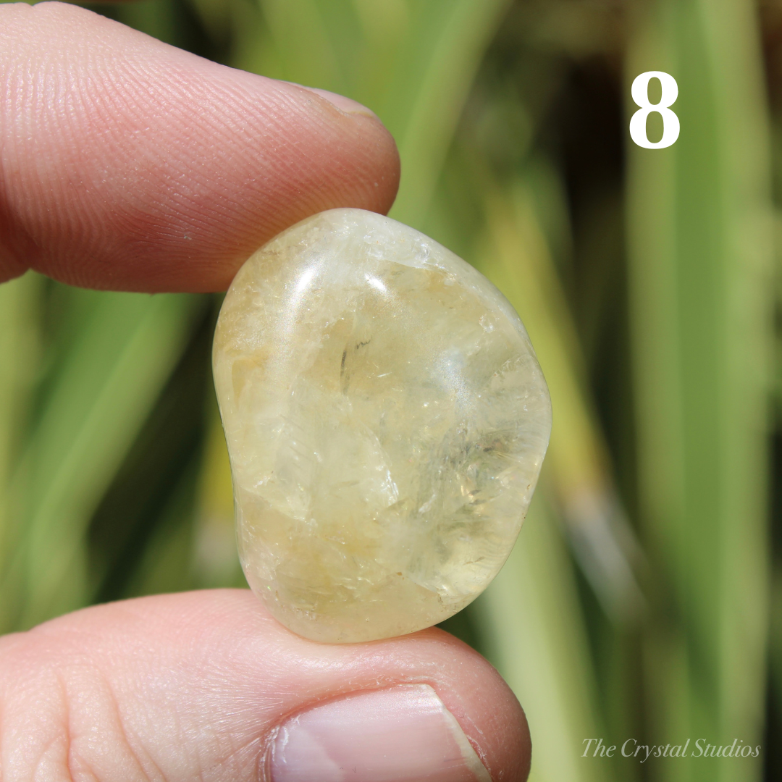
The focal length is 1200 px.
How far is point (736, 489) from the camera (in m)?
0.12
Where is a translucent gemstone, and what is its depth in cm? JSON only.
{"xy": [373, 424], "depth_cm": 8.6}
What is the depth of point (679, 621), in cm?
12.1
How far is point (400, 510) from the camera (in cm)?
8.6
